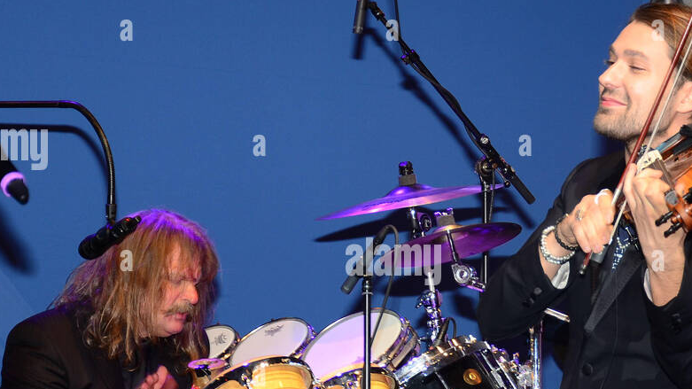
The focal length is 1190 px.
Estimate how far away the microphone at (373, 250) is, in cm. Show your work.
Edges: (391, 225), (342, 293)
True size across the line of sight ≈ 22.4 cm
Size in pixels = √((391 − 342)² + (293 − 225)²) = 84 px
Depth = focal length × true size ÷ size in pixels = 1190 × 22.4 ÷ 84 = 317.3 cm
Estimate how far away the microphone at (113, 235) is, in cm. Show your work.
Edges: (79, 255), (140, 216)
True size across the line of sight ≈ 16.0 cm
Size in pixels = √((140 − 79)² + (255 − 216)²) = 72 px
Depth = focal length × true size ÷ size in pixels = 1190 × 16.0 ÷ 72 = 264.4 cm
